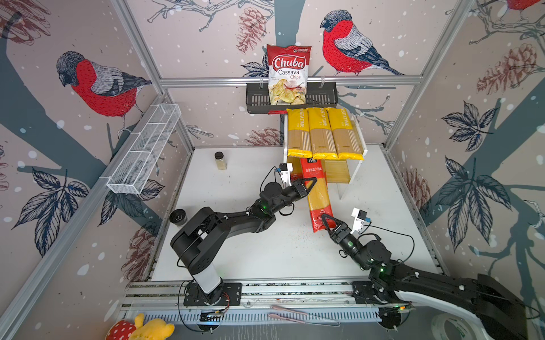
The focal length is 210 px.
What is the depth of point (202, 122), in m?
1.147
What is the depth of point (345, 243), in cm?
67.0
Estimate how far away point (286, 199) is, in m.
0.715
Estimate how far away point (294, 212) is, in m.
0.744
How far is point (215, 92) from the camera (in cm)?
101.8
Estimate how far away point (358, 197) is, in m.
1.010
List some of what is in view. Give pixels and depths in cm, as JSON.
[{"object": "small spice jar black lid", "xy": [221, 163], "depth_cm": 108.9}, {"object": "Chuba cassava chips bag", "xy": [284, 89], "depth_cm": 89.1}]
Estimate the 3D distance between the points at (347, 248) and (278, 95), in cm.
65.6
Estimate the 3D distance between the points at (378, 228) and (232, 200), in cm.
64.5
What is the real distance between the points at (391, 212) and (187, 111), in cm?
113.0
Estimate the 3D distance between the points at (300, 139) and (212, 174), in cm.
57.4
